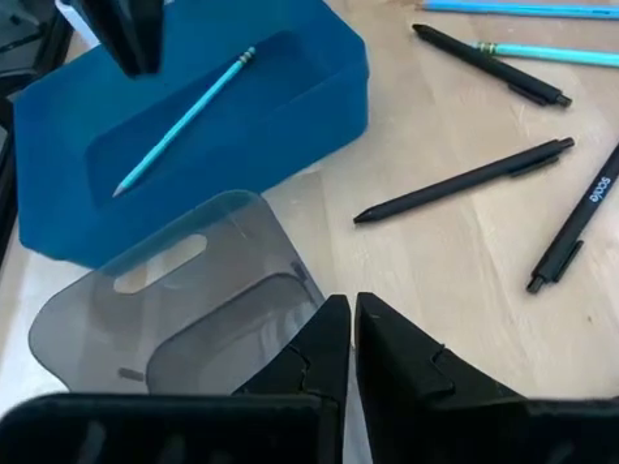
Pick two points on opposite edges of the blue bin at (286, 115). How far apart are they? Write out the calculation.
True span ≈ 25.6 cm
Edges: (18, 189), (355, 32)
Apparent span = sqrt((355 - 18)^2 + (189 - 32)^2) = 372 px
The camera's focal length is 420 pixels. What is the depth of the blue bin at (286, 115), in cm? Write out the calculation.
Depth = focal length * true span / apparent span = 420 * 25.6 / 372 = 28.9 cm
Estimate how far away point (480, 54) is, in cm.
31.4
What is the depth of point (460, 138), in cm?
29.2
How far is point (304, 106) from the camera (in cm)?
26.9
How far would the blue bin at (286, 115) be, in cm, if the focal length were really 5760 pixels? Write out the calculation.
Depth = focal length * true span / apparent span = 5760 * 25.6 / 372 = 396.4 cm
